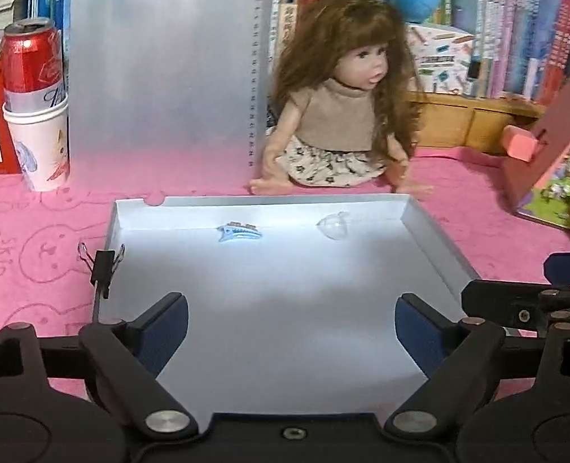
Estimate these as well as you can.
> Compare the black binder clip at (103,267) with the doll at (347,108): which one is closer to the camera?
black binder clip
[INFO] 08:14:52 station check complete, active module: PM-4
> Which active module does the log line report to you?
The log line reports PM-4 as the active module.
> How far are the paper cup at (40,148) and the black binder clip at (103,267) from each other? In mm, please. Digits only.
192
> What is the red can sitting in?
A paper cup
> The spot at pixel (457,85) vs the upright translucent clipboard at (161,51): is the first one nearer the camera? Reply YES or NO.
NO
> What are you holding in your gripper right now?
Nothing
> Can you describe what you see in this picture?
A shallow white tray with a couple of small items in it sits on a pink surface, with a long-haired doll, a can in a cup and some books behind it.
